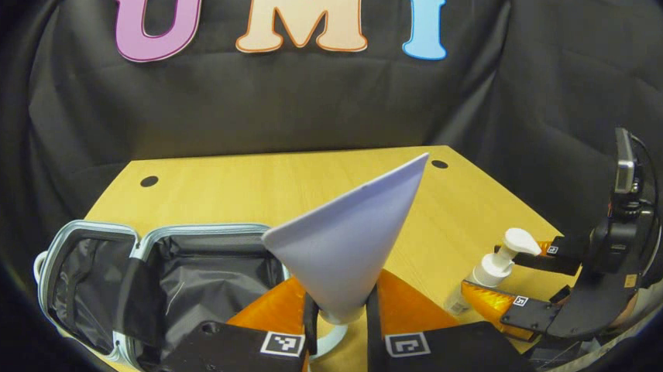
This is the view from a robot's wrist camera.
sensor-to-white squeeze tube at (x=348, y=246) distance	82 millimeters
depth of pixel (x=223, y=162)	635 millimeters
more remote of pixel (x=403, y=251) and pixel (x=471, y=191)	pixel (x=471, y=191)
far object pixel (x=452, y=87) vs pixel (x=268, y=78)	pixel (x=452, y=87)
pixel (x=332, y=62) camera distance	573 millimeters
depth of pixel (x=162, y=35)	387 millimeters
